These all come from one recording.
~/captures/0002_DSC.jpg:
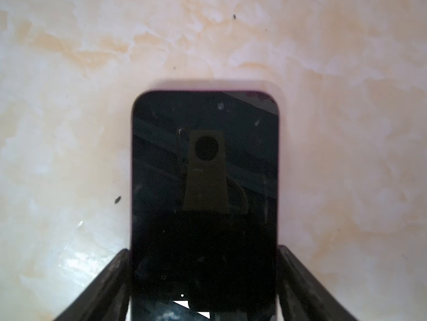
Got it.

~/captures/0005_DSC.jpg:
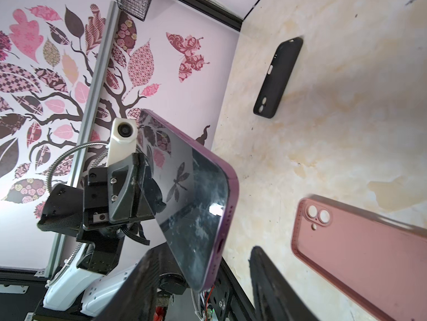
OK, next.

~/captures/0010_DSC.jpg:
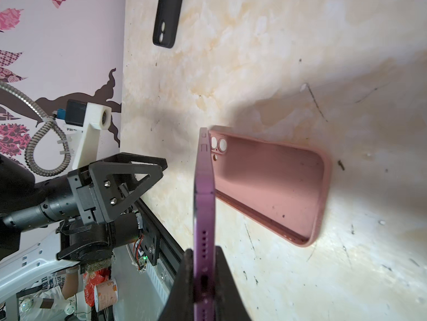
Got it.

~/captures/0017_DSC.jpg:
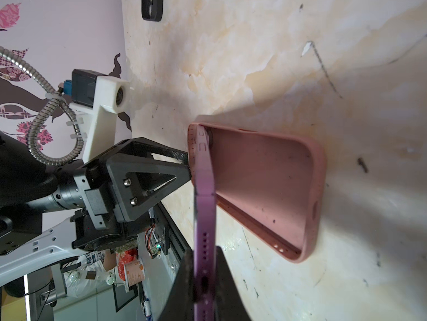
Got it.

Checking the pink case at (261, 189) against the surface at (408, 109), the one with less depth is the surface at (408, 109).
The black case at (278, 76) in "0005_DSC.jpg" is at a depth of 15.1in.
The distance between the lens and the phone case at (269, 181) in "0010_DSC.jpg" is 7.1in.
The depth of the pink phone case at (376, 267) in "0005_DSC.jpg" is 7.3in.
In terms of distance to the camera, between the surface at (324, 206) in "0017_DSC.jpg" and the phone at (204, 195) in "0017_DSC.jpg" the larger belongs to the surface at (324, 206) in "0017_DSC.jpg".
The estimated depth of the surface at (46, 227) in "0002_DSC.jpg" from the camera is 3.5in.
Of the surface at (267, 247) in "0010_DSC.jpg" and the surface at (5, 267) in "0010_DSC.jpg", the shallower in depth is the surface at (267, 247) in "0010_DSC.jpg".
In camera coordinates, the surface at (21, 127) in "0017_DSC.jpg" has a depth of 19.5in.
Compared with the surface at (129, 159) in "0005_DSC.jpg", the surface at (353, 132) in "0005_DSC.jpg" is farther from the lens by 1.4in.
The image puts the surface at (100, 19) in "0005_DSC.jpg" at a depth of 23.6in.
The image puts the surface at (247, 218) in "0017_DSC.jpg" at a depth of 6.2in.
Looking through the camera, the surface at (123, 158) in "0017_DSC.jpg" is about 7.2in away.
